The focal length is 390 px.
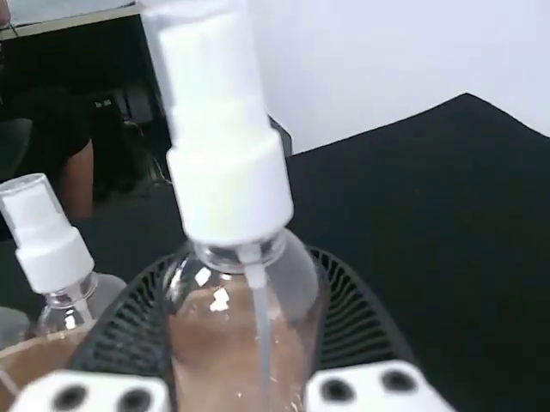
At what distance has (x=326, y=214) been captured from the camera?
1.146ft

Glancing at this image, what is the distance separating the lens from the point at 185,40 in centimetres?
7.5

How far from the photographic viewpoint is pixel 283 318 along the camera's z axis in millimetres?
97

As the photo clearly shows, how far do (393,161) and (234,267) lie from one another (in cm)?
33.7

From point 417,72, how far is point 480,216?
270 millimetres

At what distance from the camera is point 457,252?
0.298 metres

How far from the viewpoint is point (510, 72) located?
16.42 inches

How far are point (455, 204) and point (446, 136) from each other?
0.359ft

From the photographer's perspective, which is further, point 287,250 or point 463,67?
point 463,67

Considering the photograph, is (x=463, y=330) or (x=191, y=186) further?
(x=463, y=330)

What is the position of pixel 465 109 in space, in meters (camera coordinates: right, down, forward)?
(0.223, -0.104, 0.450)

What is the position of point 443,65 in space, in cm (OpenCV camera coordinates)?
(21.5, -16.7, 48.6)

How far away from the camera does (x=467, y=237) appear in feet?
1.015

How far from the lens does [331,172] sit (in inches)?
15.66

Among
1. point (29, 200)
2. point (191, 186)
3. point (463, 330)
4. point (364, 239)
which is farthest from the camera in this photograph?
point (364, 239)

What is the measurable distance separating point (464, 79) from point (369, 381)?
480 millimetres

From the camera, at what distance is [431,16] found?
1.573 feet
